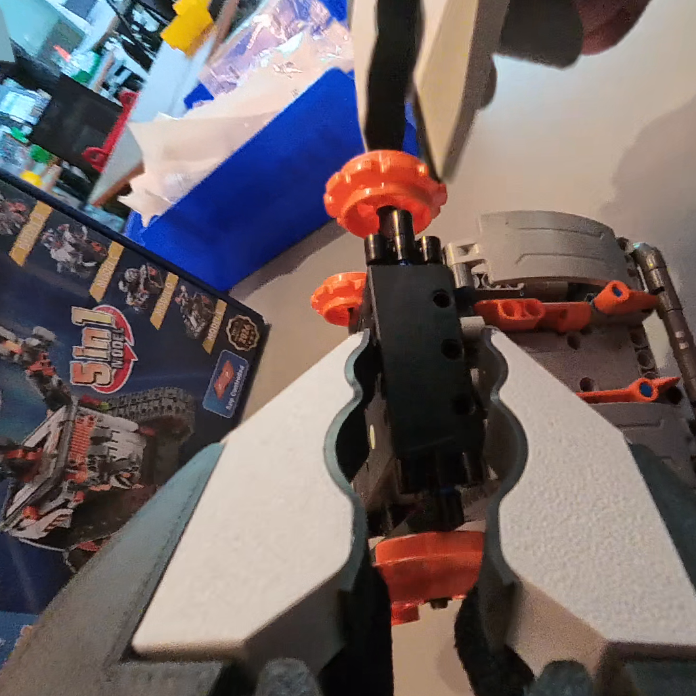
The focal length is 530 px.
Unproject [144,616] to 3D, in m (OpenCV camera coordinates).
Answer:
(-0.024, 0.034, 0.068)

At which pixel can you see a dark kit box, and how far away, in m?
(4, 374), 0.367 m

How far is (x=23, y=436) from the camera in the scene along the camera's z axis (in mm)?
365

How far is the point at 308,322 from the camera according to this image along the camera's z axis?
45.7cm

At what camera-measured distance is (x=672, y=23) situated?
1.043 ft

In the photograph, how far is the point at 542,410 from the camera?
96 millimetres

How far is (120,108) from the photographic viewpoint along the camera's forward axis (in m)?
3.264

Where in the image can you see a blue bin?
(264, 183)

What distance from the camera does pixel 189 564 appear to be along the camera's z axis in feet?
0.243

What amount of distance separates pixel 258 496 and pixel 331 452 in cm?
1.5

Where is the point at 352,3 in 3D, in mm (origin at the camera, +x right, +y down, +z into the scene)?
(5, -123, 204)

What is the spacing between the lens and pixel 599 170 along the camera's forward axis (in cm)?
30.6

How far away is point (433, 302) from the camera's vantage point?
0.146m
